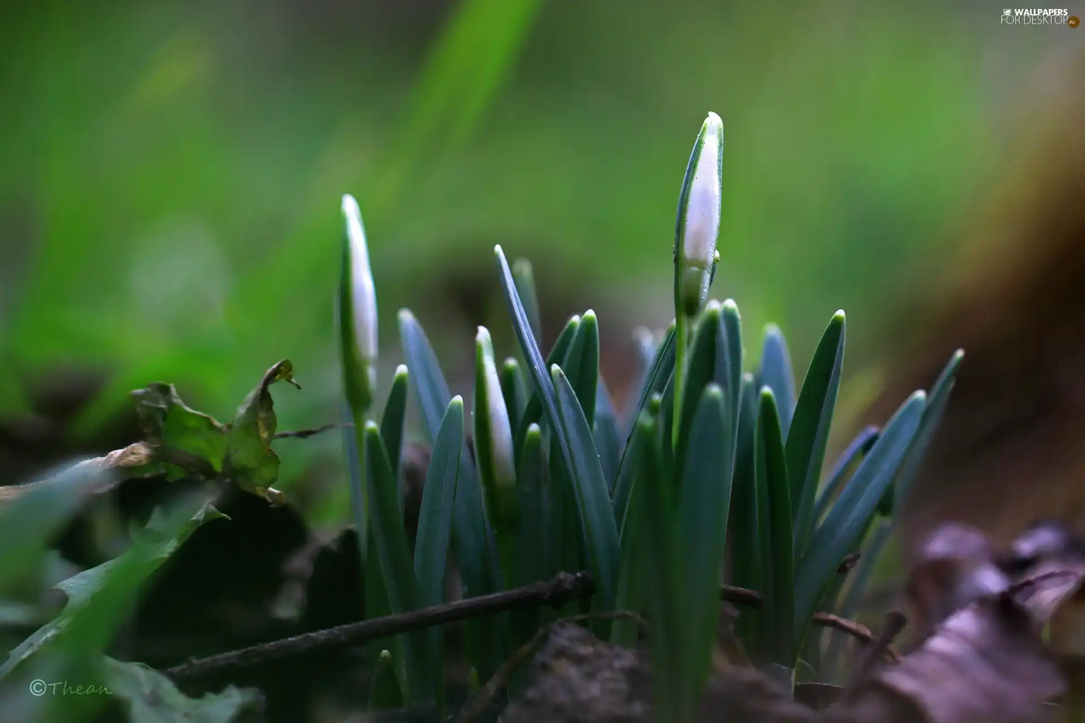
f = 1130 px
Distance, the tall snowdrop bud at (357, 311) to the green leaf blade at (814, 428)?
I'd say 3in.
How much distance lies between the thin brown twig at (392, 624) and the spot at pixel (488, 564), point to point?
1in or so.
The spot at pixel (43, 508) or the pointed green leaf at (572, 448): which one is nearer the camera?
The spot at pixel (43, 508) is nearer.
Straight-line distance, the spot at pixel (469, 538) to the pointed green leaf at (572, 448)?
Around 1in.
